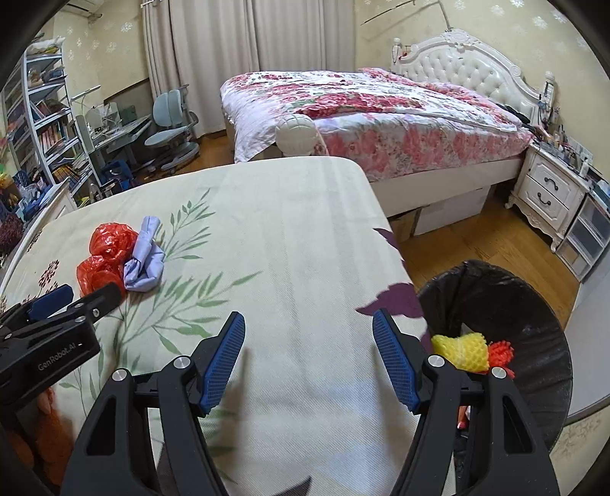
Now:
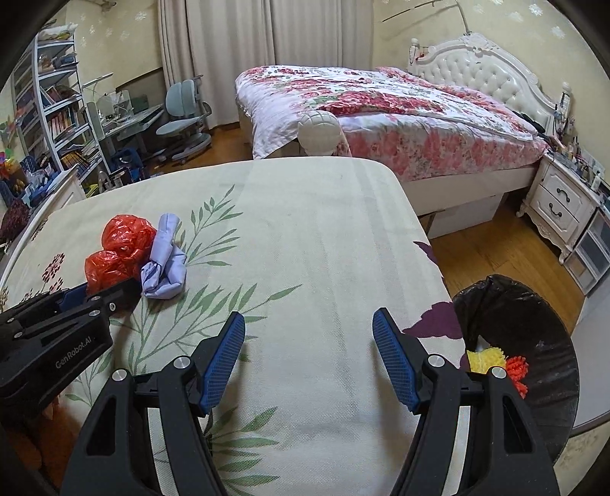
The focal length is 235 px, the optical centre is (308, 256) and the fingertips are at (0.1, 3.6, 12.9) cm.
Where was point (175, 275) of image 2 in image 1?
[152, 270]
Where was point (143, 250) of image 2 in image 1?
[125, 251]
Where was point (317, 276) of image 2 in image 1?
[277, 262]
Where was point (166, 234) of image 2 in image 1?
[147, 234]
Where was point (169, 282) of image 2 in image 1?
[147, 277]
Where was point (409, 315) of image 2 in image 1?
[364, 296]
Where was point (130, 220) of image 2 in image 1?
[112, 226]
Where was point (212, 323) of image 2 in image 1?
[184, 308]
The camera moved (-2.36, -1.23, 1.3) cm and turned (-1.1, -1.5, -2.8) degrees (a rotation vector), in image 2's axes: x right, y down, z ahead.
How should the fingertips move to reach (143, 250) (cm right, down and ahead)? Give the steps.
Same point in image 1: (125, 251)
Lens distortion: too large to triangulate
Depth by eye ~ 14.2 cm
Right of the camera ~ -12.2 cm
Down from the camera ~ -0.4 cm
From the fingertips = (right, down, depth) - fingertips = (-12.2, -0.4, 14.2) - (0.1, 3.6, 12.9) = (-12.3, -4.0, 1.3) cm
Between the fingers? no
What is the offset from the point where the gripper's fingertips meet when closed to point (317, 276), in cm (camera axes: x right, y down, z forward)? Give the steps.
Same point in image 1: (277, 262)
Lens distortion: small
Corrected for the turn = (277, 262) rotated by (1.1, 1.5, 2.8) degrees = (283, 256)
Parallax in x = 283 - 317 = -34 px
Pixels from centre = 283 - 308 = -25 px
Depth = (focal length * move right - pixels from centre * move ahead) / parallax = (235 * (-2.36) - (-25) * 1.3) / (-34) = (-554.6 - (-32.5)) / (-34) = -522.1 / (-34) = 15.4 cm
Right of the camera = (x - centre x) * depth / focal length = (317 - 308) * 15.4 / 235 = 0.6 cm
Down from the camera = (y - centre y) * depth / focal length = (276 - 256) * 15.4 / 235 = 1.3 cm
From the fingertips = (right, down, depth) - fingertips = (0.6, 1.3, 15.4) - (0.1, 3.6, 12.9) = (0.5, -2.3, 2.5) cm
Between the fingers? no
